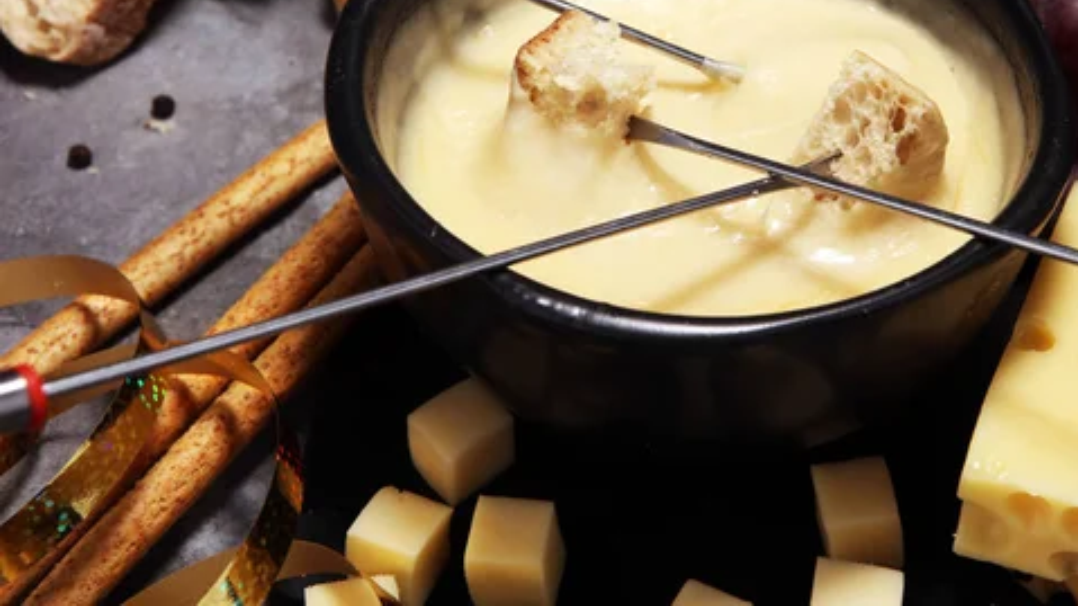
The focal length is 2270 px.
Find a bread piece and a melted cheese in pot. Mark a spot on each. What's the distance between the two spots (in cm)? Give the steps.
Bread piece: pixel (876, 131), depth ≈ 41.2 cm
Melted cheese in pot: pixel (757, 113), depth ≈ 43.8 cm
Offset across the image ≈ 2.1 cm
Depth offset = 43.8 − 41.2 = 2.6 cm
Straight-line distance = √(offset across the image² + depth offset²) = √(2.1² + 2.6²) = 3.3 cm
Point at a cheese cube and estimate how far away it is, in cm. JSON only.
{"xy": [462, 440], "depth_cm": 42.1}
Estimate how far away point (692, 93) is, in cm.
44.4
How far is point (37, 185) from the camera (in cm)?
50.4
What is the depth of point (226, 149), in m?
0.517
